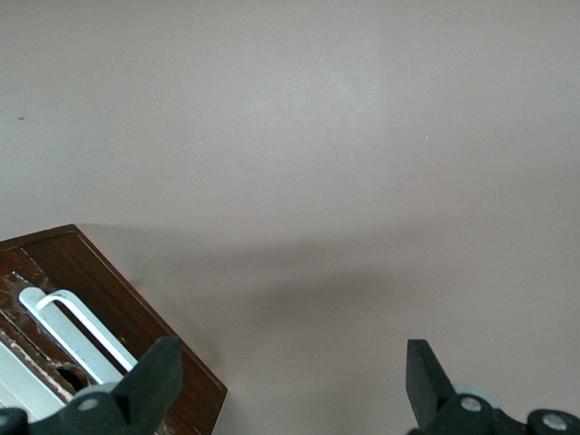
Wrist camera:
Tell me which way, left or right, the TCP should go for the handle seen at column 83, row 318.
left

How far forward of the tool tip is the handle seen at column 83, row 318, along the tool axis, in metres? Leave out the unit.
0.252

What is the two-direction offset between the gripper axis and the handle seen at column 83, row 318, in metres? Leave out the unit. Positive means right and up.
-0.253, -0.121

